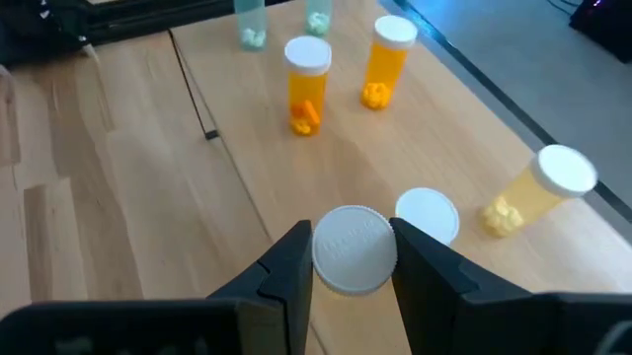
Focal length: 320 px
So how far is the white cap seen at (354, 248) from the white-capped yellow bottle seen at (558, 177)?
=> Roughly 11.2 centimeters in a straight line.
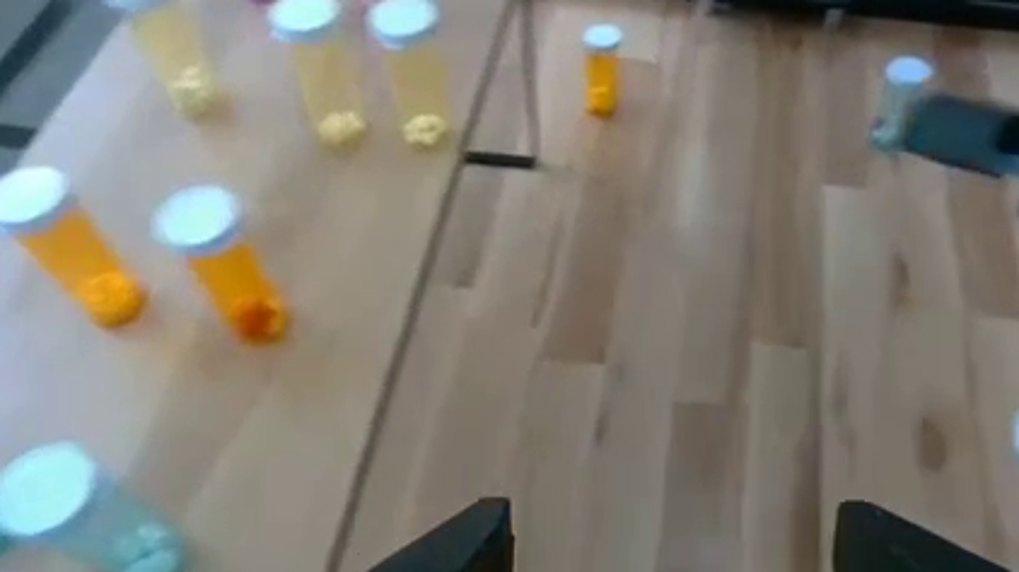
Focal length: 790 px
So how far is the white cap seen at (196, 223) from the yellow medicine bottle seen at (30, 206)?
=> Roughly 5.7 centimeters in a straight line.
